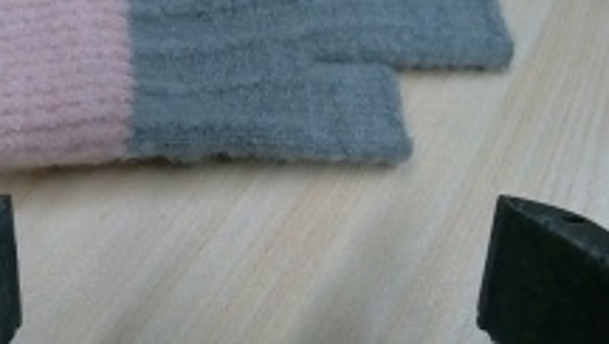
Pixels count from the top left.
Measured in 3D, the distance from the point at (69, 212) to the point at (407, 252) is 3.0 inches.
As the crow flies, the point at (435, 277) to the pink cuff at pixel (7, 38) is 4.4 inches.
The point at (69, 212) is at a depth of 5.2 inches.
From the viewpoint of this photo, the pink cuff at pixel (7, 38) is 5.3 inches away.
In this image, the depth of the grey palm at pixel (283, 12) is roughly 6.2 inches.
Looking at the point at (568, 15) and the point at (435, 277), the one further back is the point at (568, 15).
The camera is separated from the point at (54, 322) by 4.7 inches.
